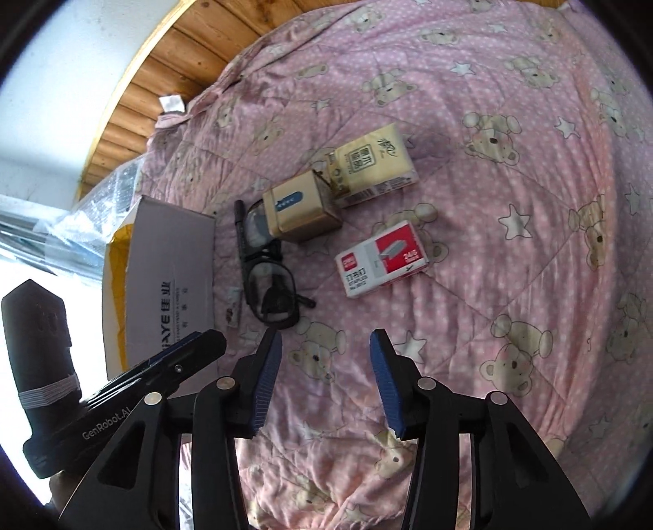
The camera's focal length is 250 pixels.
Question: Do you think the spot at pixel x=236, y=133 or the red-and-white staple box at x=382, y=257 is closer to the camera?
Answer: red-and-white staple box at x=382, y=257

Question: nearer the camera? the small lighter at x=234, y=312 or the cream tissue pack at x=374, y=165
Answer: cream tissue pack

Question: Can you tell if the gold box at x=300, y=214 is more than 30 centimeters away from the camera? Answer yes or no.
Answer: no

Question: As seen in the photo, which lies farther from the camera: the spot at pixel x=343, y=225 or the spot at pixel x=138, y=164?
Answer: spot at pixel x=138, y=164

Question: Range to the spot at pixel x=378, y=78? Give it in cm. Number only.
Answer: 22.4

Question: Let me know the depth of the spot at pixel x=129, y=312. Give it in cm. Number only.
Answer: 20.6

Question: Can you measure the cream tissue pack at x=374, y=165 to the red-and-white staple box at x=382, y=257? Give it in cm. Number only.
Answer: 7.6

